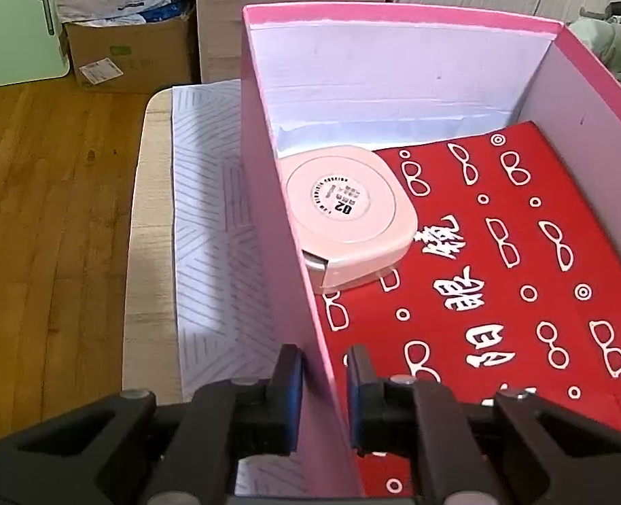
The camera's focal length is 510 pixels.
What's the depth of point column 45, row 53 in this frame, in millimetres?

It's about 1330 millimetres away.

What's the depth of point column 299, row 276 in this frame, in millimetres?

It's about 155 millimetres away.

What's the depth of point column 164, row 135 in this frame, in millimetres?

It's about 331 millimetres away.

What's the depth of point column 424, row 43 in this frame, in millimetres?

It's about 276 millimetres away.

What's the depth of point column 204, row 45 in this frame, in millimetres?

It's about 1169 millimetres away.

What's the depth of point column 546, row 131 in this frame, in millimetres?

It's about 309 millimetres away.

